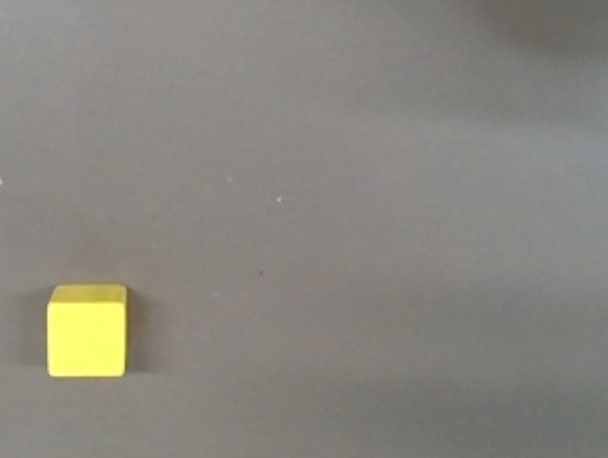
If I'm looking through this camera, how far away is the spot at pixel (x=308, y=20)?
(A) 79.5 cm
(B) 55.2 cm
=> (B) 55.2 cm
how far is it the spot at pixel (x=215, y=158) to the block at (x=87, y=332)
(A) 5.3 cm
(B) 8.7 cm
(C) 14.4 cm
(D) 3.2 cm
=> (C) 14.4 cm
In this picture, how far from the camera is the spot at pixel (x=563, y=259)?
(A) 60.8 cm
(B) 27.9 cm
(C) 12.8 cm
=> (A) 60.8 cm
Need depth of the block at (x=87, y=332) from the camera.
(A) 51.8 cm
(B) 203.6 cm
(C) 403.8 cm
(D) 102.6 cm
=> (A) 51.8 cm
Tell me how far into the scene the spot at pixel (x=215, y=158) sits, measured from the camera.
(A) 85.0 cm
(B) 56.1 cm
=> (B) 56.1 cm
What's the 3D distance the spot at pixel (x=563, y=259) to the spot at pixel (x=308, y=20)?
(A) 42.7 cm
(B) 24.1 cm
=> (B) 24.1 cm
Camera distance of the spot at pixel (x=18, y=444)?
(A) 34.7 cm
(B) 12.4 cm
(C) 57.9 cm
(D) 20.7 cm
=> (C) 57.9 cm
